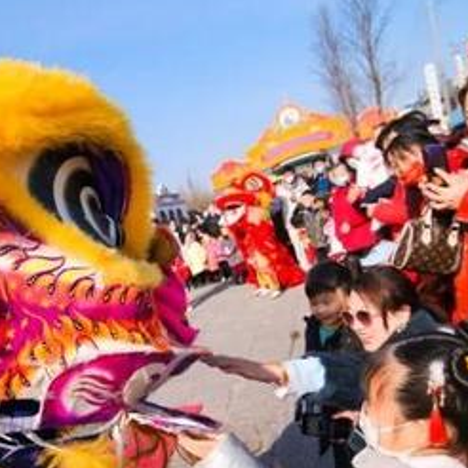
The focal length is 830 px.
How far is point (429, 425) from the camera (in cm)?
154.3
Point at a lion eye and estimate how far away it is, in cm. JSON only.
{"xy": [84, 189], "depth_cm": 145.4}
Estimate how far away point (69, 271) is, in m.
1.358
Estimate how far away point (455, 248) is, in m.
2.492
